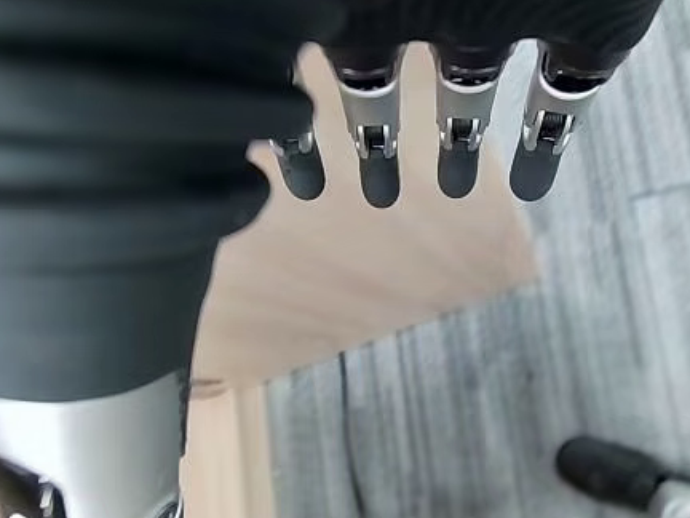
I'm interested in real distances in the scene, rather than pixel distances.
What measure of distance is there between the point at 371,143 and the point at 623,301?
0.535m

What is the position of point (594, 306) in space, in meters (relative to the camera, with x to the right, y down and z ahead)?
(0.295, 0.056, 0.583)

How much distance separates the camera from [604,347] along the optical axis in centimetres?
57.1

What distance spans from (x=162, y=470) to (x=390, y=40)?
0.082 meters

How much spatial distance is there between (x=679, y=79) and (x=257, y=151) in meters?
0.598

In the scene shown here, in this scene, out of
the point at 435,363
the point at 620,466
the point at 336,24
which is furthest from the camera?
the point at 435,363

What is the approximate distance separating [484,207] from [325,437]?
456mm

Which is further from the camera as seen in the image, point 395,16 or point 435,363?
point 435,363

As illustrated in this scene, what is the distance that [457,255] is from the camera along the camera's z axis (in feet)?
1.385

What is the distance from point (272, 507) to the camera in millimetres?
681

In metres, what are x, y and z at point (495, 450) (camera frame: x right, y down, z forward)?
(0.186, 0.234, 0.593)

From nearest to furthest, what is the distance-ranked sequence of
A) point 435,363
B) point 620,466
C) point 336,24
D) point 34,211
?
point 34,211 → point 336,24 → point 620,466 → point 435,363

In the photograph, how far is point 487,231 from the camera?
0.394m

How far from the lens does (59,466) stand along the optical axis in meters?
0.074

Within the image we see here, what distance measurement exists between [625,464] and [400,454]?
0.262 m

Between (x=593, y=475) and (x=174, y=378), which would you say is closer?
(x=174, y=378)

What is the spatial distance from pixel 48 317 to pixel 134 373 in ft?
0.049

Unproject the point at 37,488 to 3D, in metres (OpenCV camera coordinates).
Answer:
(-0.047, 0.035, 0.076)

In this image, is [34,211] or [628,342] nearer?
[34,211]

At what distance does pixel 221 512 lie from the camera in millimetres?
659

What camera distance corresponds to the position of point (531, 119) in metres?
0.142

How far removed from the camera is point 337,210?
27.4 cm

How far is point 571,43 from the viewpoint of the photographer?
9.0 centimetres
